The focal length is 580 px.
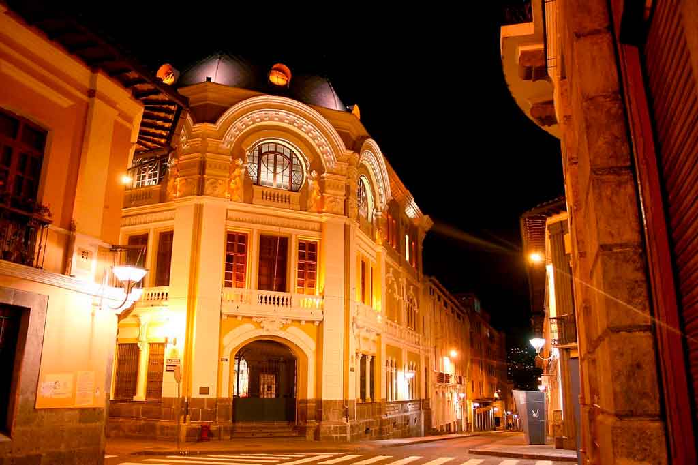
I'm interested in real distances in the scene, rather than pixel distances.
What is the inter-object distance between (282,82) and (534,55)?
68.1 feet

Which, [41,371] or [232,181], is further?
[232,181]

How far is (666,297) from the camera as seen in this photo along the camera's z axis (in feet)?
12.1

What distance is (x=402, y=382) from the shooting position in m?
34.8

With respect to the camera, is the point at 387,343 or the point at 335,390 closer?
the point at 335,390

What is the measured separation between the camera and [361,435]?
26.5 meters

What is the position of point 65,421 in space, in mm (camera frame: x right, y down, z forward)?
(-5439, 3624, 11039)

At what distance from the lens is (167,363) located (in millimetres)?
23188

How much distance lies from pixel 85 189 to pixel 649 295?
11.2 meters

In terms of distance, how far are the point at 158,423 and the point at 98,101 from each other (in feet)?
48.5

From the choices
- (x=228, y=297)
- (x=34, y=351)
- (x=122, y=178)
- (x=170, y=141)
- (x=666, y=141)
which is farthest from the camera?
(x=228, y=297)

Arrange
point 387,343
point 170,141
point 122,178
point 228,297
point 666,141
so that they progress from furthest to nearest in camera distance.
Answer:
point 387,343, point 228,297, point 170,141, point 122,178, point 666,141

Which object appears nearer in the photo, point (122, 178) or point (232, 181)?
point (122, 178)

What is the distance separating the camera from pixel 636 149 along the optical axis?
400cm

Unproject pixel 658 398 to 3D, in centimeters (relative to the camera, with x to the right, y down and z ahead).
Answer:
(195, 104, 362)

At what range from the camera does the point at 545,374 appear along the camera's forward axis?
37.4 meters

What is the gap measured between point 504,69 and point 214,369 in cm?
1753

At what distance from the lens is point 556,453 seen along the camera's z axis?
1833 centimetres

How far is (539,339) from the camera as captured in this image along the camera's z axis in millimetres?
24594

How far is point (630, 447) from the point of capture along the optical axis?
3.70 m

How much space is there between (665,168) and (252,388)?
909 inches

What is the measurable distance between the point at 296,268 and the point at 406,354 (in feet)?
44.2

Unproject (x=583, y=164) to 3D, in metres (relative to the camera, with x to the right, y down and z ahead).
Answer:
(1.89, -0.55, 4.65)
